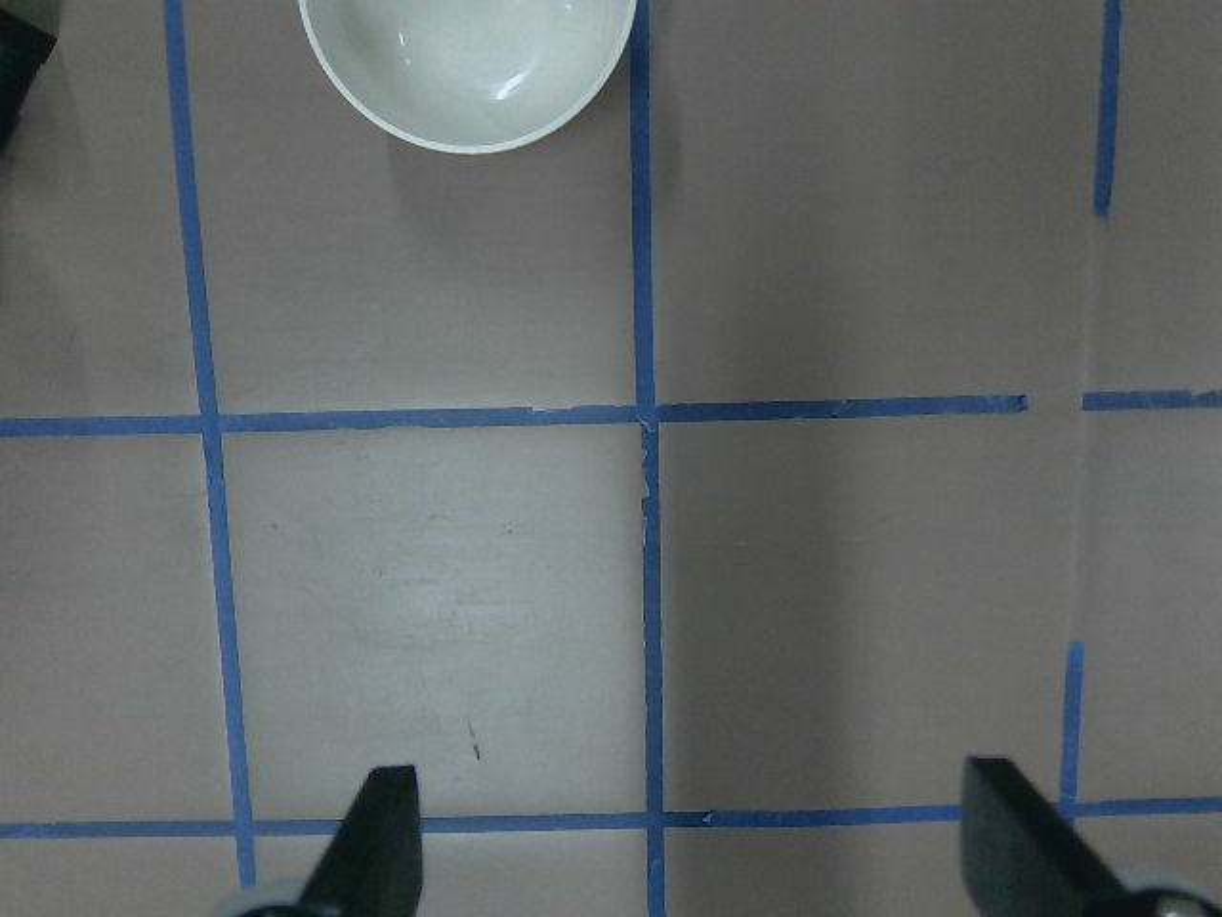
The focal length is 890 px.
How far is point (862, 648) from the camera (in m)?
0.50
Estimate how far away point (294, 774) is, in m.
0.52
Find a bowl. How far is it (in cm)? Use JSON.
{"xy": [451, 75], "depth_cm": 46.0}
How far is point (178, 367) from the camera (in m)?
0.48
